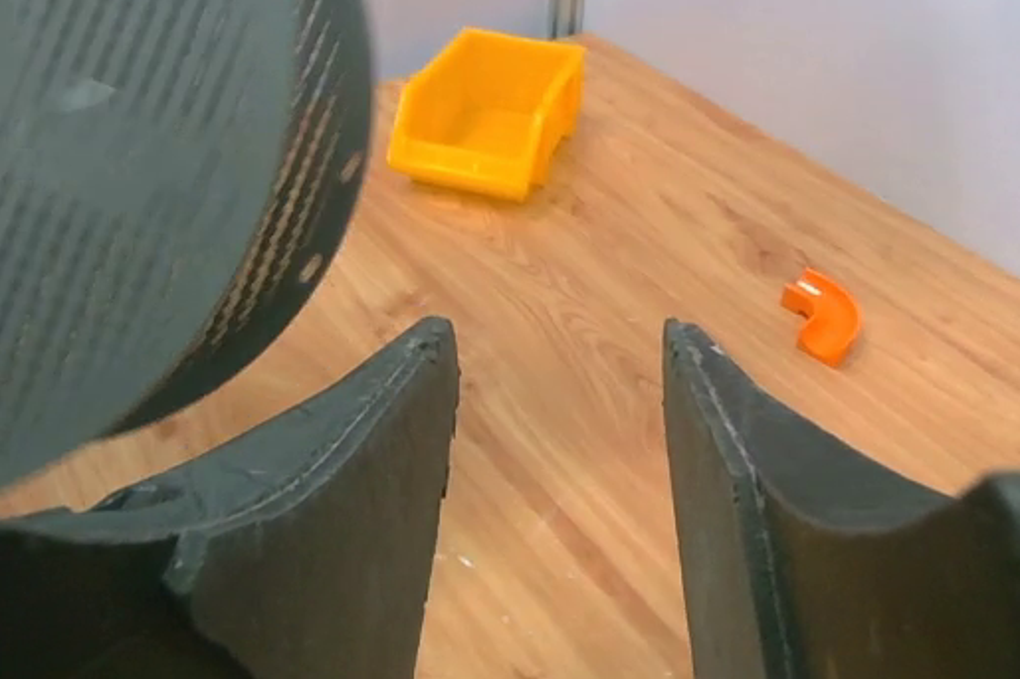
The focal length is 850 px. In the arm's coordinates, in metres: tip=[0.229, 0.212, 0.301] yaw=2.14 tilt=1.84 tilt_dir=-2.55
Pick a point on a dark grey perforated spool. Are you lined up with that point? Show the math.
Dark grey perforated spool: pixel (36, 252)
Where the gripper would land if lowered straight down: below the picture
Gap right in the picture ≈ -0.100 m
Gap up in the picture ≈ 0.018 m
Picture right, in the arm's axes = (cos(yaw), sin(yaw)) = (cos(2.14), sin(2.14)) = (-0.539, 0.842)
Picture up, in the arm's axes = (-sin(yaw), cos(yaw)) = (-0.842, -0.539)
Move = gap right * picture right + gap up * picture up = -0.100 * (-0.539, 0.842) + 0.018 * (-0.842, -0.539) = (0.039, -0.094) m
Goal = tip + move = (0.229, 0.212) + (0.039, -0.094) = (0.268, 0.118) m
Distance to move = sqrt(0.039^2 + (-0.094)^2) = 0.102 m
Lined up (within 0.02 m)? 0.102 >= 0.02, so no
